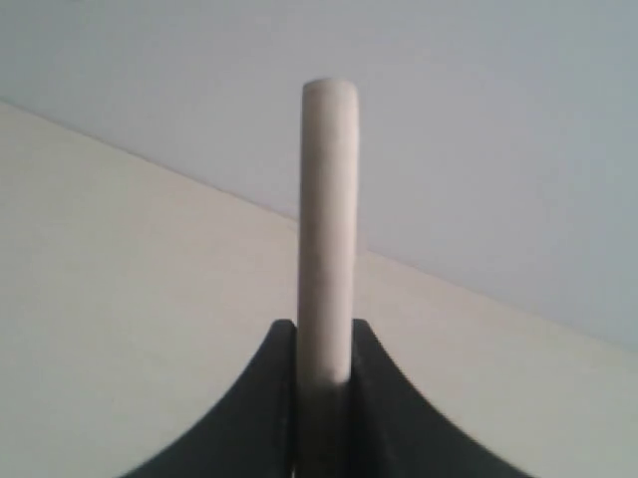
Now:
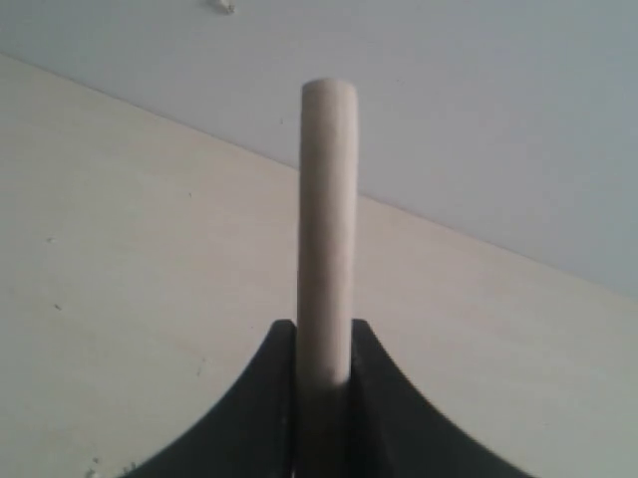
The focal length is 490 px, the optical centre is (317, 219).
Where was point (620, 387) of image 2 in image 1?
[498, 450]
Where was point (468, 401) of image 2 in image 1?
out of view
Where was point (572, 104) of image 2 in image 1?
[478, 121]
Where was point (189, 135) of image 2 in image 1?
[57, 137]
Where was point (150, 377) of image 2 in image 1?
out of view
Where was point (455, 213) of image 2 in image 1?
[359, 232]
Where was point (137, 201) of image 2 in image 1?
out of view
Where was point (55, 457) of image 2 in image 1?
out of view
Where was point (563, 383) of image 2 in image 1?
hidden
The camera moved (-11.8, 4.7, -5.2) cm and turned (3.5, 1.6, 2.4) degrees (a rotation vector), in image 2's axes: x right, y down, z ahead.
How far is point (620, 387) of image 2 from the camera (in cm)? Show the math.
In image 1: (498, 450)
Lens distortion: small
Without the rotation = (498, 450) rotated by (-3.5, -1.6, -2.4) degrees = (498, 477)
Shift in x = 498 − 620 = -122 px
Pixels from centre = 498 − 317 = 181 px
Depth = (focal length × move right − pixels from centre × move ahead) ÷ shift = (490 × (-11.8) − 181 × (-5.2)) ÷ (-122) = (-5782 − (-941.2)) ÷ (-122) = -4840.8 ÷ (-122) = 39.7 cm
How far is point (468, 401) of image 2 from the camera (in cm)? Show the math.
In image 1: out of view, so can't triangulate
Depth ≈ 32.6 cm
